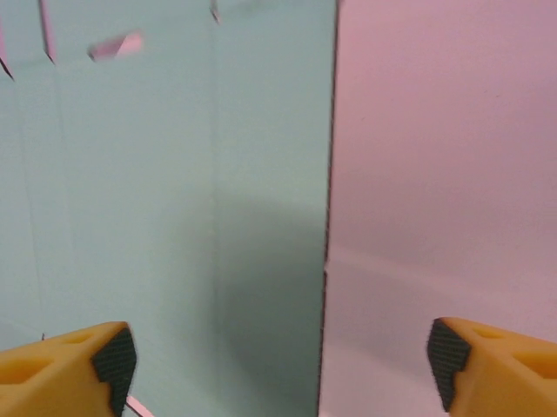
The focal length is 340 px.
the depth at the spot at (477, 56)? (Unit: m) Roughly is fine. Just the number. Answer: 0.17
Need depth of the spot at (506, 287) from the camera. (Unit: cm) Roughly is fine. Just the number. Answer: 17
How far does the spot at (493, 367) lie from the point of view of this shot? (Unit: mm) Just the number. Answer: 67
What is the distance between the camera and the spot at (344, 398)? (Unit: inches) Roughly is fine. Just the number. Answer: 9
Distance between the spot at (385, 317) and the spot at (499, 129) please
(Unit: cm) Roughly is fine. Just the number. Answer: 12
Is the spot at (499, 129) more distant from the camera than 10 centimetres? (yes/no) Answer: Yes.
